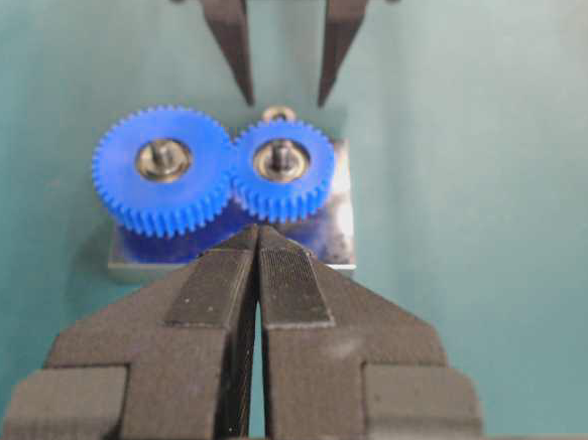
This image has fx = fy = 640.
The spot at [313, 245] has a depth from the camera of 40 cm.
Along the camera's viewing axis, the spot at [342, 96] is 50 cm out.
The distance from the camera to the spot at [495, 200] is 44 cm.
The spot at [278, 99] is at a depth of 49 cm.
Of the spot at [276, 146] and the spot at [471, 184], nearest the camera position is the spot at [276, 146].
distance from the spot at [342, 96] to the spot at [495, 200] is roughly 14 cm
